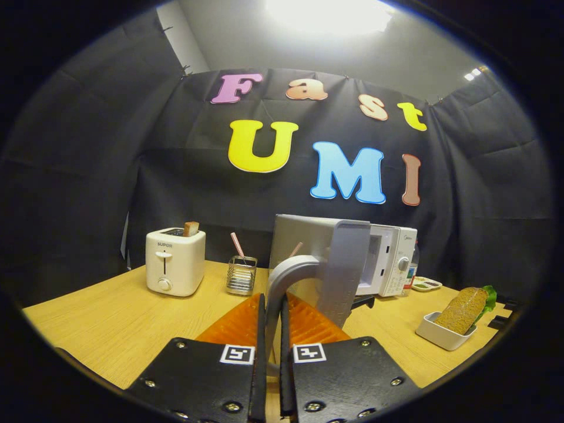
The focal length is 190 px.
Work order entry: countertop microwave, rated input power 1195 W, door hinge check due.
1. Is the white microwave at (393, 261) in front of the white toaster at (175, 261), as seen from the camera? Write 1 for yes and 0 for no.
0
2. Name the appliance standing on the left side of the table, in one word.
Toaster
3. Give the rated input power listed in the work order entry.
1195 W
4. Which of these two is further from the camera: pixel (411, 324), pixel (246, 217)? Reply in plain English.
Pixel (246, 217) is farther.
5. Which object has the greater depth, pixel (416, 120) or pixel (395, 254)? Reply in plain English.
Pixel (416, 120) is deeper.
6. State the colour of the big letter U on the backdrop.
The letter U is yellow.
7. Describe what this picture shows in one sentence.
A gripper reaches towards the handle of an open microwave door on a wooden table that also holds a toaster, a wire cup and a sandwich in a dish, with colourful letters on a black backdrop behind.
